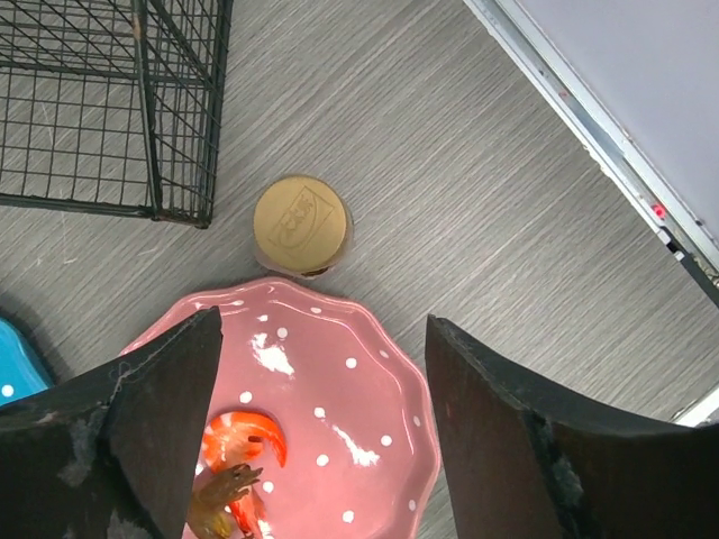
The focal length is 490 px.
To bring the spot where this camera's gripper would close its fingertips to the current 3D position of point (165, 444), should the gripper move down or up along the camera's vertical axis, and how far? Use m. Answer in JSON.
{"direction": "down", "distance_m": 0.020}

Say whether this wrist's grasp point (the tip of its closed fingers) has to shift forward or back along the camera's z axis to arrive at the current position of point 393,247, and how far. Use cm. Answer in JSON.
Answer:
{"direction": "forward", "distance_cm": 14.6}

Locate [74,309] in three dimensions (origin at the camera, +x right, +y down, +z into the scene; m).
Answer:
(-0.173, 0.024, 0.284)

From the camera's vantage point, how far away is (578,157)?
0.301m

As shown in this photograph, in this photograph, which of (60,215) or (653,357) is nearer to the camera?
(60,215)

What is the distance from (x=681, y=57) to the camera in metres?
0.268

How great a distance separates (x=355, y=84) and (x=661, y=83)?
0.178 meters

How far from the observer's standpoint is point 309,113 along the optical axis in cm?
28.9

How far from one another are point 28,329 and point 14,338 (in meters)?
0.023

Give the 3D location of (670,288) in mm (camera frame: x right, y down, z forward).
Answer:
(191, 11, 309)

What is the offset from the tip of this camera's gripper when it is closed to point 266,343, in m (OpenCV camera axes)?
(-0.043, 0.026, 0.134)

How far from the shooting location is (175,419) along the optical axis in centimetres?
10.7

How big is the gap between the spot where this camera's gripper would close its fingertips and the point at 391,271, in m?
0.151

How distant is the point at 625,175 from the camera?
34.8 cm

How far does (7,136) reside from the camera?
277mm

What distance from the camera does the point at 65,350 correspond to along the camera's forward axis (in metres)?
0.284

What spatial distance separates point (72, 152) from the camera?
27.7 centimetres

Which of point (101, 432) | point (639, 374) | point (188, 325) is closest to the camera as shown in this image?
point (101, 432)

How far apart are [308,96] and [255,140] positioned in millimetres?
41

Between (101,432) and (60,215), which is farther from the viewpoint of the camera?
(60,215)

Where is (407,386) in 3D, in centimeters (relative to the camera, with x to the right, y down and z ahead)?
(2.7, 6.8, 28.5)

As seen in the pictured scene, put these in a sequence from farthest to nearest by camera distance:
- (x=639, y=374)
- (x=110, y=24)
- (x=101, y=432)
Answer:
(x=639, y=374), (x=110, y=24), (x=101, y=432)

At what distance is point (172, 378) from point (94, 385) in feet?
0.065

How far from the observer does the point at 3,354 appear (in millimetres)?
272

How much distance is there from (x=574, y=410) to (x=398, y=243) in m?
0.220

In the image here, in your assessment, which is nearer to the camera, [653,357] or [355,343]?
[355,343]

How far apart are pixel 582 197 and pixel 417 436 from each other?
175mm
